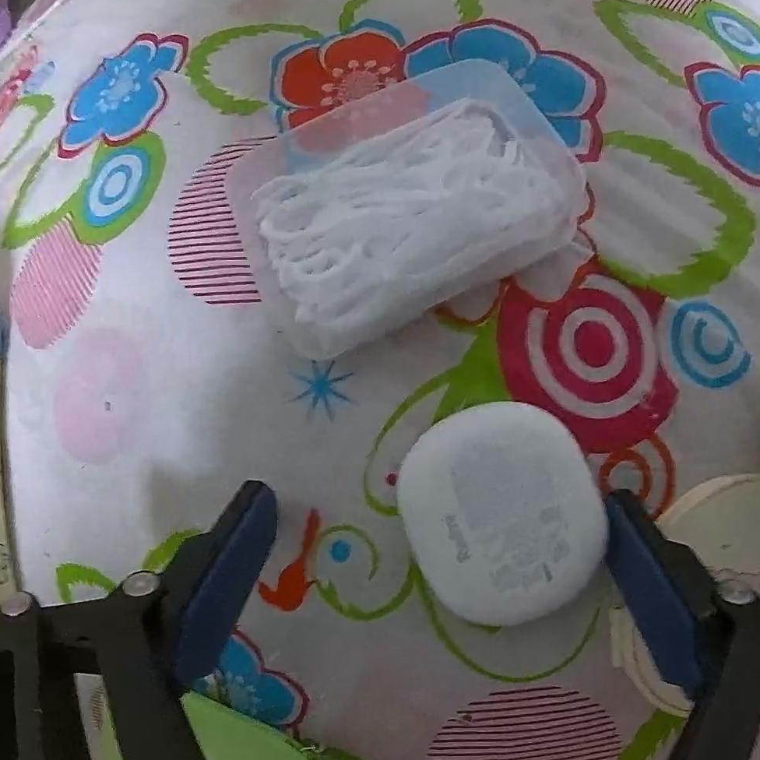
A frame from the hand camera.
> What does the white rounded case at (502,513) measure across?
Approximately 0.045 m.
> how far is the flowered tablecloth at (582,50) from the white rounded case at (502,513) in real life
Approximately 0.168 m.
> Which is the more distant of the white rounded case at (502,513) and the flowered tablecloth at (582,50)?
The flowered tablecloth.
